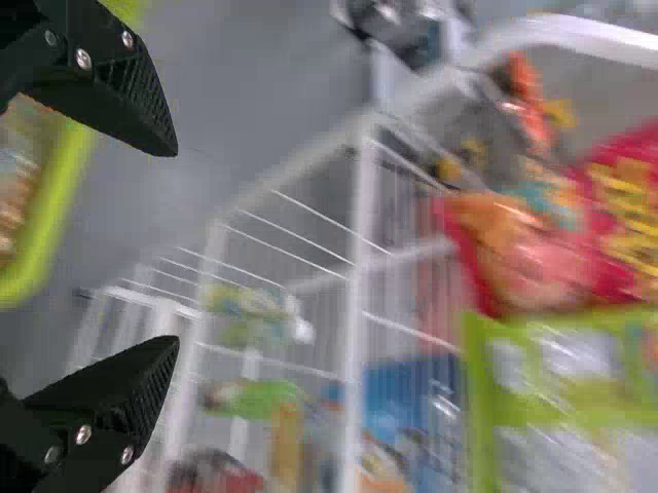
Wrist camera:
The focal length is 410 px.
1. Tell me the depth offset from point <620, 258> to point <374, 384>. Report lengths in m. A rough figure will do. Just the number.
0.08
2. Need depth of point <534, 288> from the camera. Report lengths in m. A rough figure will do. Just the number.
0.37
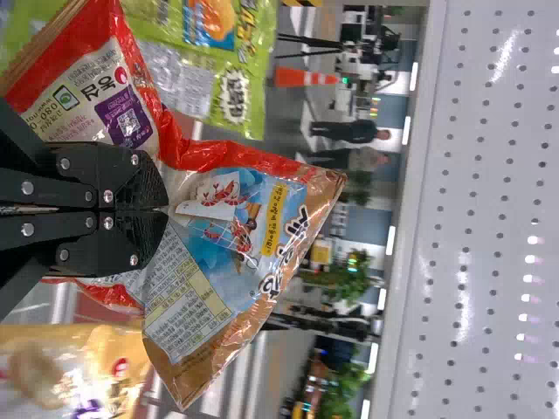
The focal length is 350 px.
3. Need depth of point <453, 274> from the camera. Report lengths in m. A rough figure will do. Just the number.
0.29
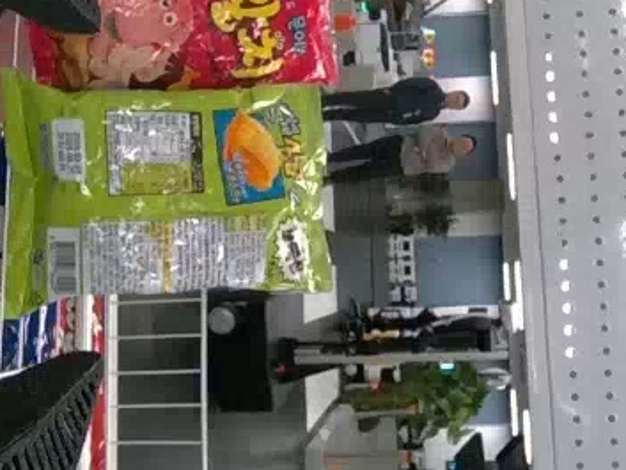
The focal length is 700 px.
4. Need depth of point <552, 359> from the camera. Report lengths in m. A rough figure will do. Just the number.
0.50
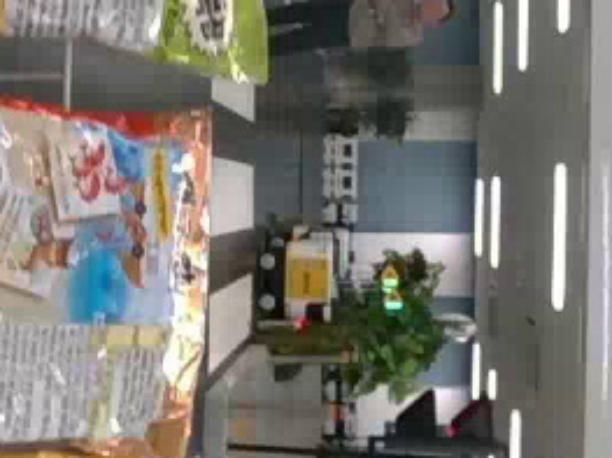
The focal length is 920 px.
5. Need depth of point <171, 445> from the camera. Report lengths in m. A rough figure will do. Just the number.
0.44
